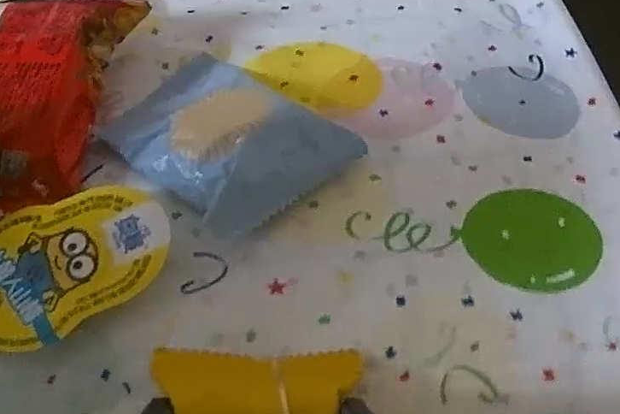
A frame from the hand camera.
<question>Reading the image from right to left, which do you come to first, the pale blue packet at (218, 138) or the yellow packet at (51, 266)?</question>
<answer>the pale blue packet</answer>
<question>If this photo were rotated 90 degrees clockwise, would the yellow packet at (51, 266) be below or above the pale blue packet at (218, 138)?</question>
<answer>above</answer>
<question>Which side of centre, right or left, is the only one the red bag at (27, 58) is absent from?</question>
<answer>right</answer>
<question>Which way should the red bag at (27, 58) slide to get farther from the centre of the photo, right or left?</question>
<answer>left</answer>
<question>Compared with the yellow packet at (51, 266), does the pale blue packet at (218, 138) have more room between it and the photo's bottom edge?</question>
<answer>yes</answer>
